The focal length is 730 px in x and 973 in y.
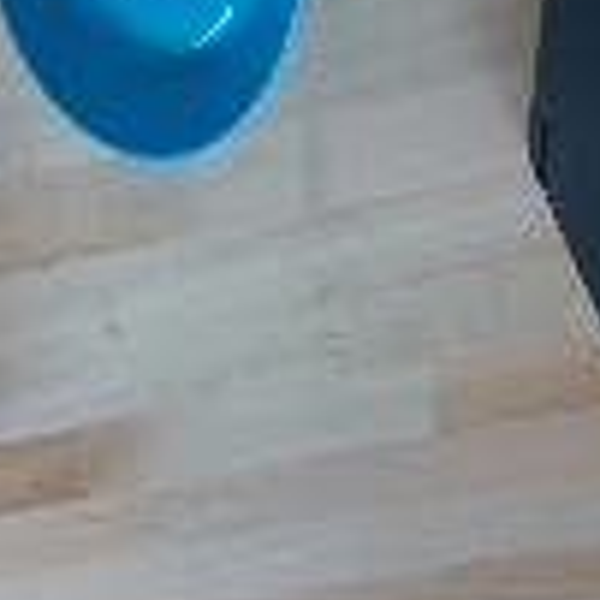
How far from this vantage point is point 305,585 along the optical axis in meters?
0.434

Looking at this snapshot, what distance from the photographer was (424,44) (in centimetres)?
33.8

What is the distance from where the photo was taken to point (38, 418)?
385 millimetres

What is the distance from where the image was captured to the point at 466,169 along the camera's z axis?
35.6 centimetres

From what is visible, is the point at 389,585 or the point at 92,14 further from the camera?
the point at 389,585

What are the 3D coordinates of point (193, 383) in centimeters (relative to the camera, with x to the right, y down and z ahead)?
(-5.6, 3.3, 38.5)

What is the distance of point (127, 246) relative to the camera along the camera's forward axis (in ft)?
1.174

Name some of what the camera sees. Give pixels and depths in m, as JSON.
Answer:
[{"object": "bowl", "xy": [145, 20], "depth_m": 0.325}]

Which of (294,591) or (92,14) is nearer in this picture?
(92,14)

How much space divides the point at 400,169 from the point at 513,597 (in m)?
0.216

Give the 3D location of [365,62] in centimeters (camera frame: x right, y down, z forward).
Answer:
(3.0, -8.2, 34.0)

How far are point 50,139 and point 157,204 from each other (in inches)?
2.09

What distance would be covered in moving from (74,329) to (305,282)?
119mm

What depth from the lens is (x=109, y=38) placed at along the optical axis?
31.9 cm

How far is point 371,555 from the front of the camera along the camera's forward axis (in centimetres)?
42.9

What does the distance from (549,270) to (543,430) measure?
0.243ft

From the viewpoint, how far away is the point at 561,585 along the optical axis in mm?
446

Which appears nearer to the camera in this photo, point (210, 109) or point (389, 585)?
point (210, 109)
